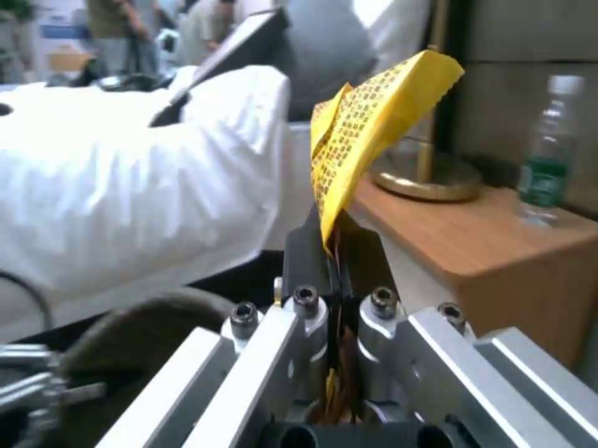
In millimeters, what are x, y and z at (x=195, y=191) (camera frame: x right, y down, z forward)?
(-211, -48, 611)

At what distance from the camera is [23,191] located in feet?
1.87

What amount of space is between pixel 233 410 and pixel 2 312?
81.0cm

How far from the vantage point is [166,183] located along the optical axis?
1.983 feet

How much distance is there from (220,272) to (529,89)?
694 mm

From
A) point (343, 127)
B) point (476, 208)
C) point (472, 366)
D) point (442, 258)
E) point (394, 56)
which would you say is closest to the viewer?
point (472, 366)

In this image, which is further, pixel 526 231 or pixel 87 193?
pixel 87 193

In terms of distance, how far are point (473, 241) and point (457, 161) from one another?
25.6cm

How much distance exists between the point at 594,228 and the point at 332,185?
0.59m

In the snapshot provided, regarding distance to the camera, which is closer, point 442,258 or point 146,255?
point 442,258

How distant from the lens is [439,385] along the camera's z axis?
71 mm

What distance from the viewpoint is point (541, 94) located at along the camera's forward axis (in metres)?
0.56

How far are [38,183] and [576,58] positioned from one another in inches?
38.84

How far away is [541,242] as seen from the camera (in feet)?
1.49

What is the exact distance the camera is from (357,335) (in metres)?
0.10

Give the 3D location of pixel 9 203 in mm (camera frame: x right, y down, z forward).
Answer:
(-550, -28, 565)

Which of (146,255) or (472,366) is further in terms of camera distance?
(146,255)

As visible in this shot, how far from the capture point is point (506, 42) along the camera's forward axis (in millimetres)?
611

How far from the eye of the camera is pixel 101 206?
580 millimetres

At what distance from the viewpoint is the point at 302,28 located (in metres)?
0.66

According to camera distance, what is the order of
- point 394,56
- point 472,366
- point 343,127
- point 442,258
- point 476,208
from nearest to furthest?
point 472,366
point 343,127
point 442,258
point 476,208
point 394,56

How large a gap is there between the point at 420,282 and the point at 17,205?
742 millimetres

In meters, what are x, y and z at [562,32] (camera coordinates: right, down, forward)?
(0.461, -0.251, 0.521)
